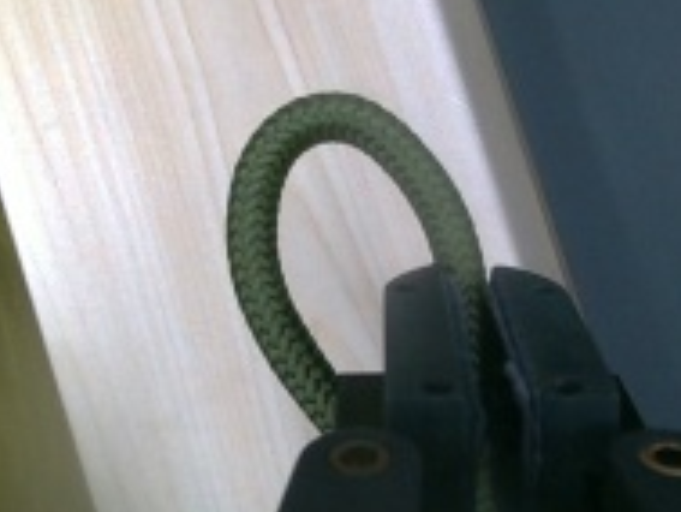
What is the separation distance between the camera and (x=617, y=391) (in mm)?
74

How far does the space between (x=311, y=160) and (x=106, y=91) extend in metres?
0.058

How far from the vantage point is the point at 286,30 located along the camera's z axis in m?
0.202

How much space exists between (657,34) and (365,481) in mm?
156

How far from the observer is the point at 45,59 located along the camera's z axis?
0.700 ft

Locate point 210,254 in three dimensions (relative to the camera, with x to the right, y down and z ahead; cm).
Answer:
(-3.2, 0.0, 20.2)

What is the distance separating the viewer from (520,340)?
3.42 inches

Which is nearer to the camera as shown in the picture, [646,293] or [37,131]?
[646,293]

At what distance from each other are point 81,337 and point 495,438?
0.473ft

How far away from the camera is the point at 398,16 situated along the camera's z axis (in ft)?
0.645

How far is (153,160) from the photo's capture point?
0.677 ft

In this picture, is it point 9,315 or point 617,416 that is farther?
point 9,315

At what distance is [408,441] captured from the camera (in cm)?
7.3

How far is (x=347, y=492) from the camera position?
66 mm

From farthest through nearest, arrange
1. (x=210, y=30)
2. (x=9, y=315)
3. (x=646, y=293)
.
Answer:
(x=9, y=315)
(x=210, y=30)
(x=646, y=293)

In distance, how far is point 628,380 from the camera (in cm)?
18.0

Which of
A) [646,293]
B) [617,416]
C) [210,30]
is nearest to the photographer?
[617,416]

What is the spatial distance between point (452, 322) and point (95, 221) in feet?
0.461

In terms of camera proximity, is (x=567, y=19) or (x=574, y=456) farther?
(x=567, y=19)

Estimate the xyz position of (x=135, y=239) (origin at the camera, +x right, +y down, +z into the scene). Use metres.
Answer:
(-0.052, -0.004, 0.206)

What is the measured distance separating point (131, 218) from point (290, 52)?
5.9 centimetres

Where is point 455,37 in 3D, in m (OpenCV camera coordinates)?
(0.029, -0.054, 0.194)

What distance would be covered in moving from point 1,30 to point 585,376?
193 millimetres
